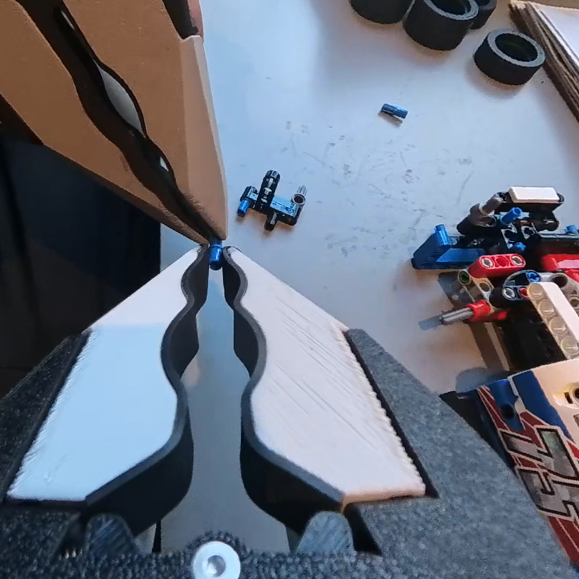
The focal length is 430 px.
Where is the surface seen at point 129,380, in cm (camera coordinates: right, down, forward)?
(-3.3, 1.8, 7.8)

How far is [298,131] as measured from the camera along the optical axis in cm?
25.9

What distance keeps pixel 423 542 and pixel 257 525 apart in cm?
11.2

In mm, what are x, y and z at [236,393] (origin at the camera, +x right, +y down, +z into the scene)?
(-26, 44, 176)

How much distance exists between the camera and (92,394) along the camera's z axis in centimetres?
7.4

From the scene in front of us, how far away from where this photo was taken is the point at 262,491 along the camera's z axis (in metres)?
0.07

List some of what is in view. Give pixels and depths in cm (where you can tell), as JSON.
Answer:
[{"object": "small blue pin", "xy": [215, 255]}, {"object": "table", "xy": [289, 72], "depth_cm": 28.3}, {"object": "loose blue pin", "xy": [393, 111], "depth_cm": 28.3}]

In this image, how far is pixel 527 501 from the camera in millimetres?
70

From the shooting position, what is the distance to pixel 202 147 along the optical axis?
13.0cm

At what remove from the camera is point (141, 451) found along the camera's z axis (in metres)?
0.07

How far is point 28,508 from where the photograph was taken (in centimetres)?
5.5

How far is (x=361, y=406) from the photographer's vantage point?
82mm
